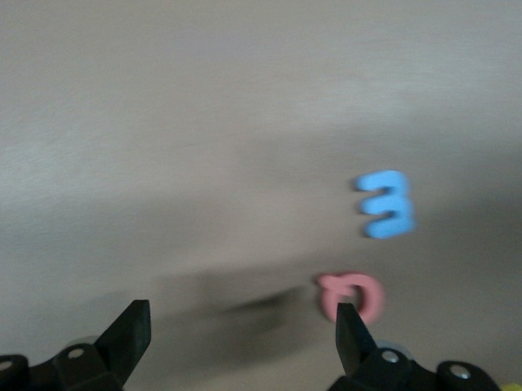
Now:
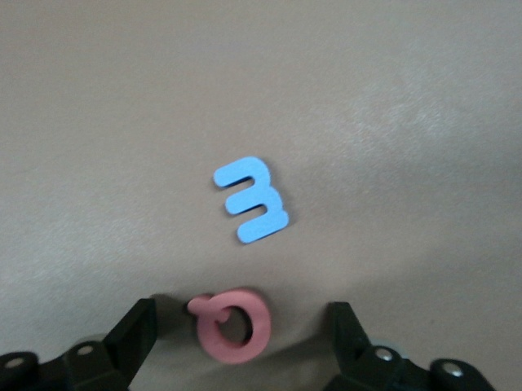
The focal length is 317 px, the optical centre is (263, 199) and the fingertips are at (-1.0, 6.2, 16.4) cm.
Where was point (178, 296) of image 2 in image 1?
[311, 271]
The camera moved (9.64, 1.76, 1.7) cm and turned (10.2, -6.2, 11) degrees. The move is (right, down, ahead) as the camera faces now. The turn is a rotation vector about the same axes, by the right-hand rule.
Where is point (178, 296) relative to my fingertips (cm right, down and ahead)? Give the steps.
In image 1: (311, 271)
Lens distortion: small
Without the rotation = (311, 271) rotated by (-10.2, 6.2, -11) degrees = (370, 321)
Parallax in x = 370 - 178 = 192 px
Pixels from centre = 370 - 263 = 107 px
Depth = (focal length · move right - pixels from centre · move ahead) / parallax = (317 · 9.64 - 107 · 1.7) / 192 = (3055.88 - 181.9) / 192 = 2873.98 / 192 = 15.0 cm
Right of the camera = (x - centre x) · depth / focal length = (178 - 263) · 15.0 / 317 = -4.0 cm
Down from the camera = (y - centre y) · depth / focal length = (296 - 199) · 15.0 / 317 = 4.6 cm
Offset = (right, down, depth) - fingertips = (-4.0, 4.6, 15.0) - (-1.0, 6.2, 16.4) = (-3.0, -1.6, -1.4) cm
Between the fingers? maybe
